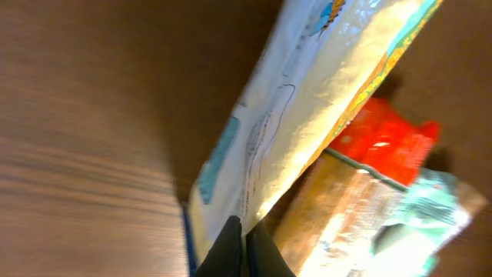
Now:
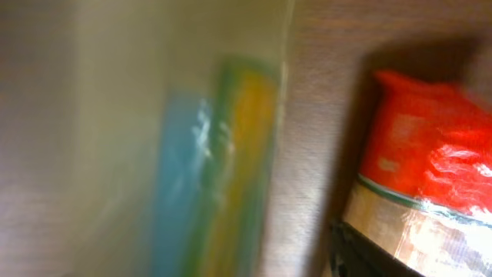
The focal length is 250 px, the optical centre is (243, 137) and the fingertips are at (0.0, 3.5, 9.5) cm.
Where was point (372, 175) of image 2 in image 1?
[336, 146]
